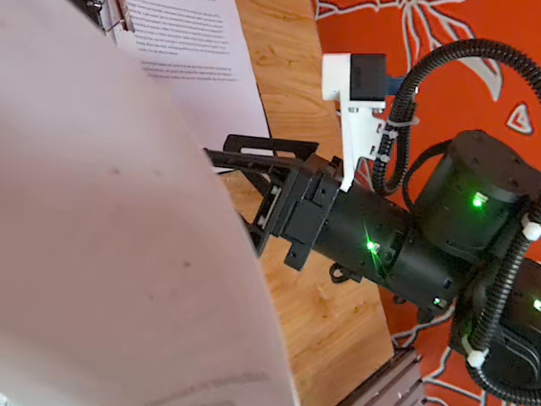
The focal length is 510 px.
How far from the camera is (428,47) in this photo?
0.797 metres

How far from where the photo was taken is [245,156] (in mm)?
342

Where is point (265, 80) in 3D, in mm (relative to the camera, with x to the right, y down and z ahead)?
(-5, -156, 683)

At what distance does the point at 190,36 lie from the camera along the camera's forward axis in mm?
577

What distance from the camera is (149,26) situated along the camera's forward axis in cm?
53.3

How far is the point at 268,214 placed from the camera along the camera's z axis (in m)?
0.332

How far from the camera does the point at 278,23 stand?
0.739 meters

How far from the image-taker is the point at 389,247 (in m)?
0.359

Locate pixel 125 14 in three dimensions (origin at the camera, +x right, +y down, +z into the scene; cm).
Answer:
(-13.7, -17.1, 49.2)

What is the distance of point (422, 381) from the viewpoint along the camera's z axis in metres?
0.857

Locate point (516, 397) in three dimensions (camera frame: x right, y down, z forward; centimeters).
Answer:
(16.8, 12.2, 34.8)

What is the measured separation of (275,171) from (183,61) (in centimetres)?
28.3

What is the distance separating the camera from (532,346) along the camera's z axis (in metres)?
0.340
